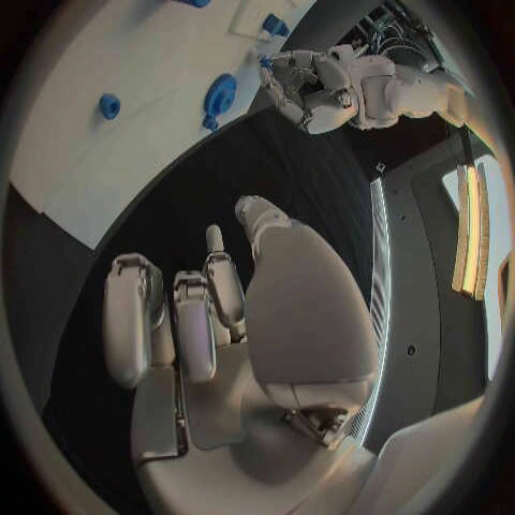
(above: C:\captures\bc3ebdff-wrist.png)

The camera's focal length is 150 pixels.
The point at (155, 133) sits 12 cm from the camera.
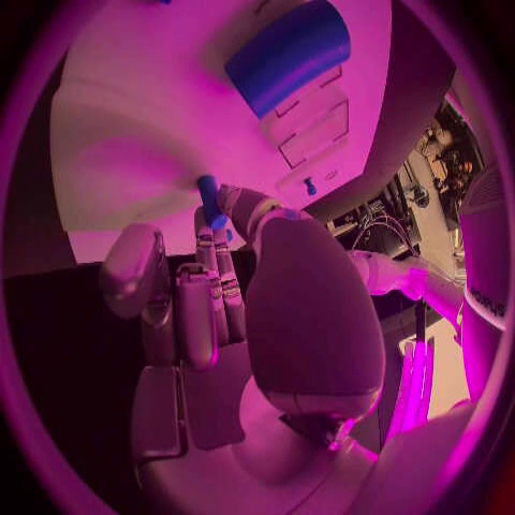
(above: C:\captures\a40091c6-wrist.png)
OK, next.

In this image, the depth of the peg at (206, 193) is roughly 11 cm.
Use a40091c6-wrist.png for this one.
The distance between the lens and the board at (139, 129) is 6 cm.
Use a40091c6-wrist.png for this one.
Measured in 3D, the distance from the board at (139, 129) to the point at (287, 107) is 10 cm.
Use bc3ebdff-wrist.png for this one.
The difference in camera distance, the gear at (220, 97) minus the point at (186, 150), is -5 cm.
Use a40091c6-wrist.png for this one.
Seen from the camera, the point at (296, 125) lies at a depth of 10 cm.
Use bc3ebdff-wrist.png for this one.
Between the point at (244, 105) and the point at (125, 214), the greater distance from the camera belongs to the point at (244, 105).
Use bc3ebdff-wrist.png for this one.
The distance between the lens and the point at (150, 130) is 11 cm.
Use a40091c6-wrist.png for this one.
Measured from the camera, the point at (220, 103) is 7 cm away.
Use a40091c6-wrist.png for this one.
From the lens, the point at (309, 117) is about 9 cm away.
